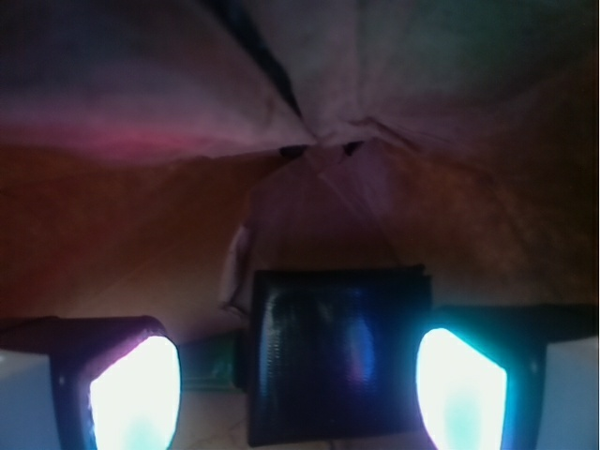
When the point at x=187, y=420 and the point at x=252, y=379 are compared by camera distance, the farther is the point at x=187, y=420.
When the black box seen at x=337, y=356 and the point at x=344, y=212 are compared by camera distance, the farther is the point at x=344, y=212.
In camera coordinates, the point at x=465, y=294 has a depth of 9 cm.
The z-distance from the camera to the point at x=533, y=279 is 8 cm.
The point at x=372, y=311 is at a depth of 8 cm.
The point at x=417, y=300 sits 8 cm from the camera.
